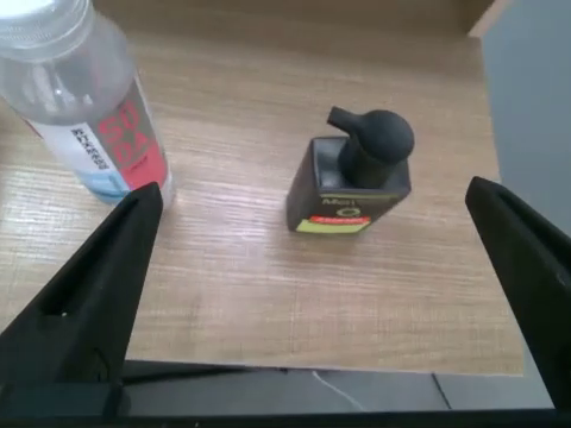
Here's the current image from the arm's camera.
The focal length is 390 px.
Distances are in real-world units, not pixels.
distance from pixel (94, 99) to pixel (395, 23):
0.340 meters
pixel (264, 297) z distance from camera:
0.308 meters
3D dist pixel (264, 297) to pixel (39, 114):
0.202 meters
proximity winner pixel (39, 114) vs pixel (257, 266):
Pixel (39, 114)
pixel (94, 99) depth from viewpoint:
0.164 meters
